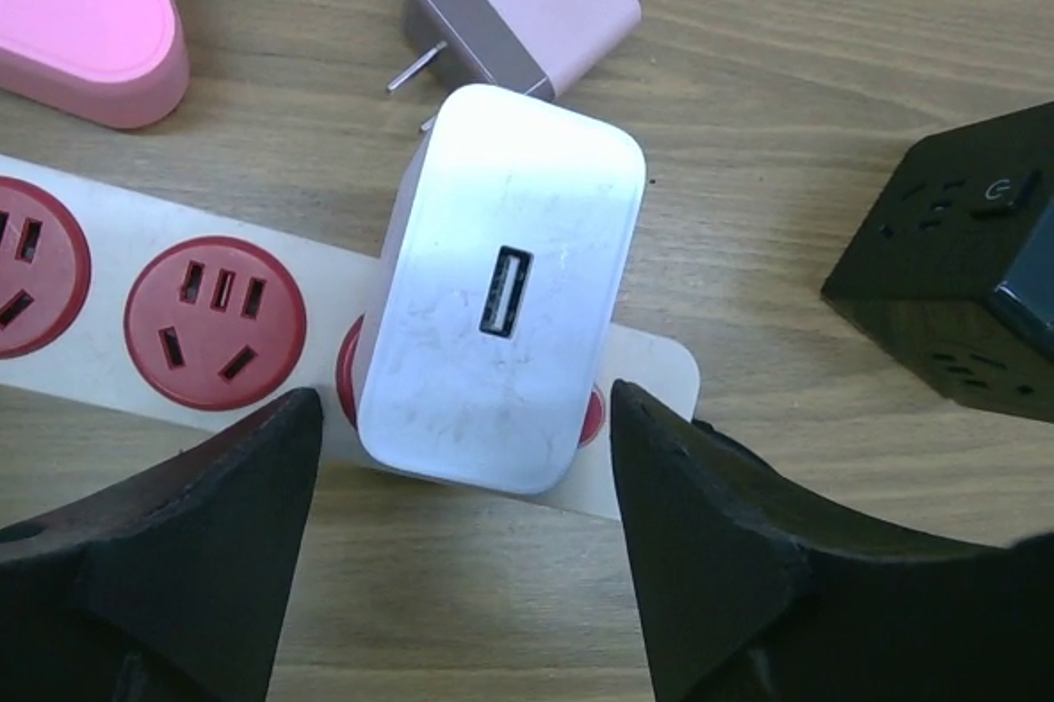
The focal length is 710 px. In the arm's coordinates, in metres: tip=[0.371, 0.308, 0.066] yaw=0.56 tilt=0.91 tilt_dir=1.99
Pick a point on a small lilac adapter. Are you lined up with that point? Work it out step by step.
Small lilac adapter: pixel (522, 8)
Going straight down, the gripper lands at: (463, 402)
Error right in the image ≈ 0.015 m
Error up in the image ≈ 0.088 m
Image right, in the arm's axes = (cos(yaw), sin(yaw)) = (cos(0.56), sin(0.56)) = (0.847, 0.531)
Image up, in the arm's axes = (-sin(yaw), cos(yaw)) = (-0.531, 0.847)
Move = error right · image right + error up · image up = 0.015 · (0.847, 0.531) + 0.088 · (-0.531, 0.847) = (-0.034, 0.083) m
New position = tip + move = (0.371, 0.308) + (-0.034, 0.083) = (0.337, 0.391) m
Distance to move = √((-0.034)² + 0.083²) = 0.090 m
Lined up (within 0.02 m)? 0.090 ≥ 0.02, so no
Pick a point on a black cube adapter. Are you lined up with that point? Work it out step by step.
Black cube adapter: pixel (944, 275)
Going straight down, the gripper lands at: (463, 402)
Error right in the image ≈ 0.114 m
Error up in the image ≈ 0.026 m
Image right, in the arm's axes = (cos(yaw), sin(yaw)) = (cos(0.56), sin(0.56)) = (0.847, 0.531)
Image up, in the arm's axes = (-sin(yaw), cos(yaw)) = (-0.531, 0.847)
Move = error right · image right + error up · image up = 0.114 · (0.847, 0.531) + 0.026 · (-0.531, 0.847) = (0.083, 0.083) m
New position = tip + move = (0.371, 0.308) + (0.083, 0.083) = (0.454, 0.391) m
Distance to move = √(0.083² + 0.083²) = 0.117 m
Lined up (within 0.02 m)? 0.117 ≥ 0.02, so no
